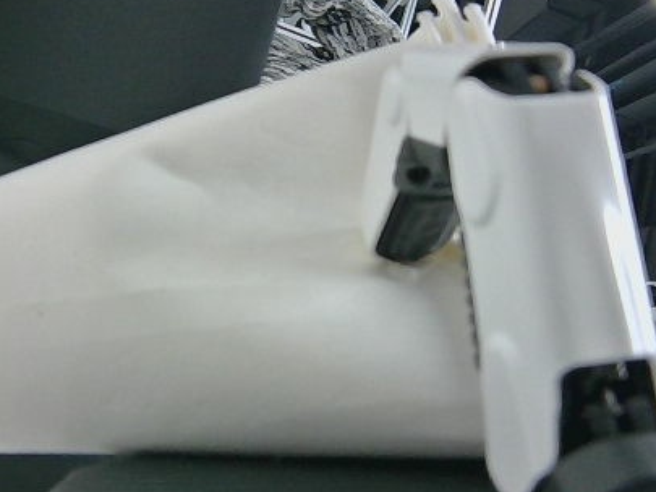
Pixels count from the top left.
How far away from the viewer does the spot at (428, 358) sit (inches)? 5.2 inches
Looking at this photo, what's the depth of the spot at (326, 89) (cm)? 15.1 centimetres
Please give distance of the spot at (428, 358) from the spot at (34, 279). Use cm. 8.5 centimetres
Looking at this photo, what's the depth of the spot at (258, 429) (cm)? 13.9 centimetres
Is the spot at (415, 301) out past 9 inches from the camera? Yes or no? No
